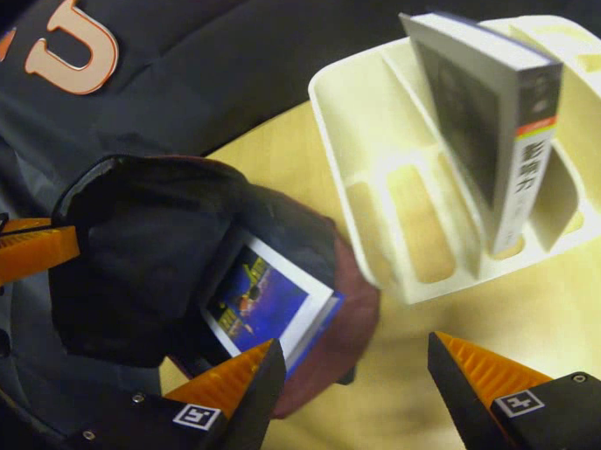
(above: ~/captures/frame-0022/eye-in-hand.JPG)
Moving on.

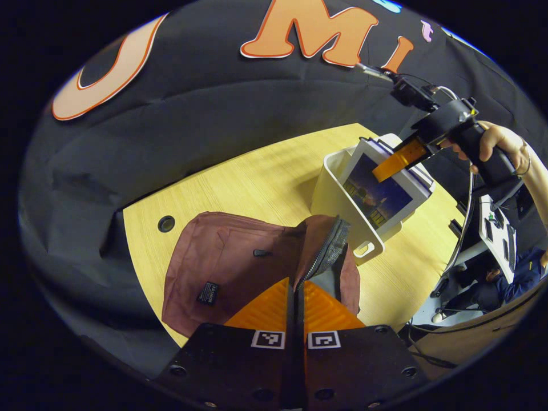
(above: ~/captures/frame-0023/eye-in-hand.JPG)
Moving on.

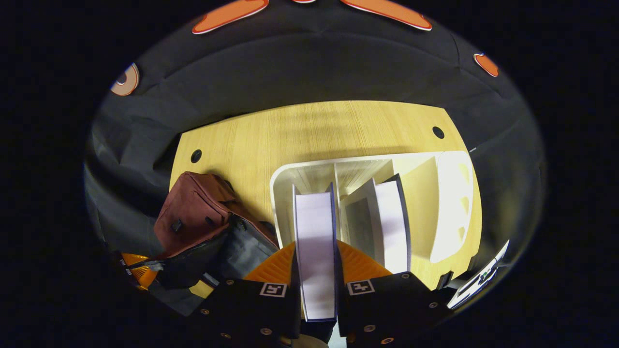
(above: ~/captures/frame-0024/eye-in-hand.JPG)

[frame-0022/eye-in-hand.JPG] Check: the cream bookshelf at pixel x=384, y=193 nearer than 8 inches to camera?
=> No.
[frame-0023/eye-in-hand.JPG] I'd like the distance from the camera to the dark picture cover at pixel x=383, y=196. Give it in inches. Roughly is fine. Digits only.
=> 11
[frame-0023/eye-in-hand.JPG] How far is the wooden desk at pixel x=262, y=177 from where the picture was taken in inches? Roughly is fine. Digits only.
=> 22
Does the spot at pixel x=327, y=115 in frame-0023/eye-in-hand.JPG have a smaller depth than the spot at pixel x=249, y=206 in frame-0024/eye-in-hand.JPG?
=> No.
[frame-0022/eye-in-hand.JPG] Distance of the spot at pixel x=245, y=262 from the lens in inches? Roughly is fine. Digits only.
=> 14
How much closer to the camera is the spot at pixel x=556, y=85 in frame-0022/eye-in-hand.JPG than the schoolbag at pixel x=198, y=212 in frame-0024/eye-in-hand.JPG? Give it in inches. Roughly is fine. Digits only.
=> 8
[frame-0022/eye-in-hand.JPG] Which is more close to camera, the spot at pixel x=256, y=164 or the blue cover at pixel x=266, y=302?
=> blue cover at pixel x=266, y=302
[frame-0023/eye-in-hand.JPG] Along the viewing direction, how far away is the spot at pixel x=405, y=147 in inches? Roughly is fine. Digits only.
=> 8
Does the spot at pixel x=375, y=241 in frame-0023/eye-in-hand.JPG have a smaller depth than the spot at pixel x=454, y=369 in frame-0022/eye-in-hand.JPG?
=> No.
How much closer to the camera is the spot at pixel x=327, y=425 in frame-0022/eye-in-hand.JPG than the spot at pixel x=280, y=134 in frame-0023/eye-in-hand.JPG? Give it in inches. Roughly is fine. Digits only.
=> 12
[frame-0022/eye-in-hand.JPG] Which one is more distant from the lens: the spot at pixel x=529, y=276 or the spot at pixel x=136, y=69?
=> spot at pixel x=136, y=69
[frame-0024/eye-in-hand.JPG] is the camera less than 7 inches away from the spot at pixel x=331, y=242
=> Yes.
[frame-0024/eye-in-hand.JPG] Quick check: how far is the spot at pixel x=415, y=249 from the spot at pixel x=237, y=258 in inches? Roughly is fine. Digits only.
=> 16
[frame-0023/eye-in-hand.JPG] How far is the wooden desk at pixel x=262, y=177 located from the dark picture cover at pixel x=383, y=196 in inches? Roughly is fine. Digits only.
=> 14
